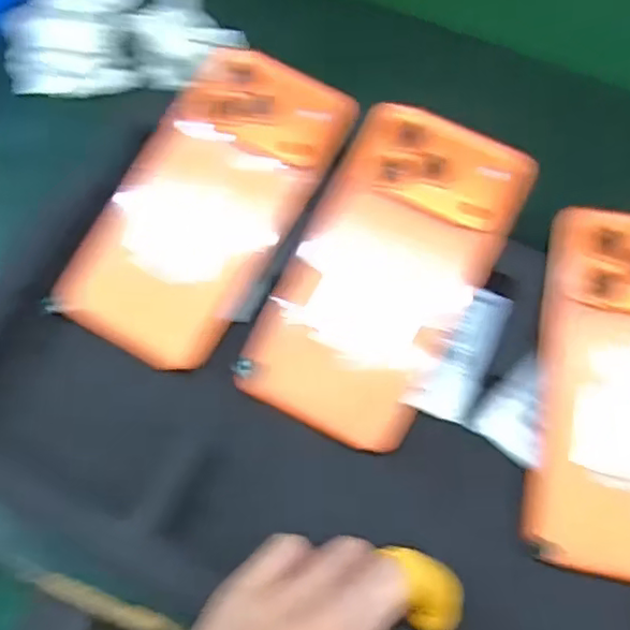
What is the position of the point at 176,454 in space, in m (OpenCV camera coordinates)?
(-0.061, 0.062, 0.291)

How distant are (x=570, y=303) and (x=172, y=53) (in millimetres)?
270

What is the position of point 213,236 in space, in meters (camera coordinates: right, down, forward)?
(-0.051, -0.039, 0.327)

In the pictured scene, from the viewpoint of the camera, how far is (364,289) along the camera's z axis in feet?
1.045

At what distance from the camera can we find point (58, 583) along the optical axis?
0.293 m

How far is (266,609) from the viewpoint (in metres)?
0.245

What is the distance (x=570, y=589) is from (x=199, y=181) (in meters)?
0.257

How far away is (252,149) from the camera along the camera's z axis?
1.092ft

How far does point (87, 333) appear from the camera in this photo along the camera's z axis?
0.323 m

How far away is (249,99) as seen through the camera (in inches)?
13.29

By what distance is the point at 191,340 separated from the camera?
31.8 cm

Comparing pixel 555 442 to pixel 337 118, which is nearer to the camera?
pixel 555 442

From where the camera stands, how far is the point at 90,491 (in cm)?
29.0

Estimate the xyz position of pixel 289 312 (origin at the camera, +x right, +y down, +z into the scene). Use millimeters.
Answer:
(-12, -1, 317)

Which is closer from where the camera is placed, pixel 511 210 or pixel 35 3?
pixel 511 210

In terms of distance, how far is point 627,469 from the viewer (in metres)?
0.295

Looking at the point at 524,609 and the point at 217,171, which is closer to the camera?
the point at 524,609

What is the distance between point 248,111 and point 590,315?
0.640ft

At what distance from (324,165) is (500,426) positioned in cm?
15.5

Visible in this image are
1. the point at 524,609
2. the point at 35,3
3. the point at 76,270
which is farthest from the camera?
the point at 35,3

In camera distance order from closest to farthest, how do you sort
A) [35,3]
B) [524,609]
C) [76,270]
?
[524,609] < [76,270] < [35,3]

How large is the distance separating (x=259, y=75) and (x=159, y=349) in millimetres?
151

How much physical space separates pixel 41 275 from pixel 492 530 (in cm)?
25.5
